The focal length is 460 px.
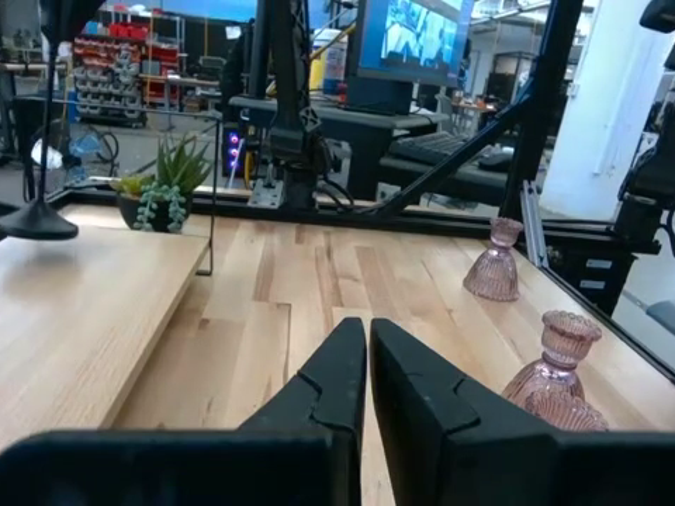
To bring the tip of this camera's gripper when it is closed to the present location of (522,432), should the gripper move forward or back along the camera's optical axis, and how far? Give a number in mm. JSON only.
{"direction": "back", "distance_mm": 53}

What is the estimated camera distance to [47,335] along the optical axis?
0.318m

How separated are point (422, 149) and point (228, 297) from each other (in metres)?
0.711

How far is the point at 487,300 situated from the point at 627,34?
2970 mm

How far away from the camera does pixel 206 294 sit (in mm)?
498

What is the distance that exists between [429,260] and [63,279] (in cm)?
44.7

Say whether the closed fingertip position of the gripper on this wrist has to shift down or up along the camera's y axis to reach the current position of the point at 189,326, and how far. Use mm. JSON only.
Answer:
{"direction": "down", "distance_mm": 52}

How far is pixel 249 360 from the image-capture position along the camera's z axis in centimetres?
41.1

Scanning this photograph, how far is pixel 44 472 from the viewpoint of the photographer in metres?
0.035

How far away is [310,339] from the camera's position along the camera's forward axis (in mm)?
449

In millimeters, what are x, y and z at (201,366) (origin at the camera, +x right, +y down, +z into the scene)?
(-119, 99, 394)

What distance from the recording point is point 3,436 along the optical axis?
24.0cm

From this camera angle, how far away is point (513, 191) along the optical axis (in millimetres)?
775

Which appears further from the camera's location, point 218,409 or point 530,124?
point 530,124

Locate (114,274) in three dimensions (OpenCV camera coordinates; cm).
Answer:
(-20.1, 2.0, 40.5)

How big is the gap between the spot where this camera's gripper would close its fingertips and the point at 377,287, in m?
0.452

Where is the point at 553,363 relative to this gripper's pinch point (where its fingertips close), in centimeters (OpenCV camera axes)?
(10.2, 3.6, 12.3)

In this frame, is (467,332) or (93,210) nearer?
(467,332)

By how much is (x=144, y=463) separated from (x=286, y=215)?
718mm

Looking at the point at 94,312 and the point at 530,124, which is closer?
the point at 94,312

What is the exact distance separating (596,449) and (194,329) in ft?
1.432

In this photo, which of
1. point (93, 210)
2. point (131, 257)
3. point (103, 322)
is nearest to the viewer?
point (103, 322)

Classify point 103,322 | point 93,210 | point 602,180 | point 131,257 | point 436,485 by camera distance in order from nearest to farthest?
point 436,485
point 103,322
point 131,257
point 93,210
point 602,180

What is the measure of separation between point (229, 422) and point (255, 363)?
73 millimetres

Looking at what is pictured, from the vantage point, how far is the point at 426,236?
0.741m

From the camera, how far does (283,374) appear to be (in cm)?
40.0

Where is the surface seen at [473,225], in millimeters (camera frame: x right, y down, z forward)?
(229, -46, 778)
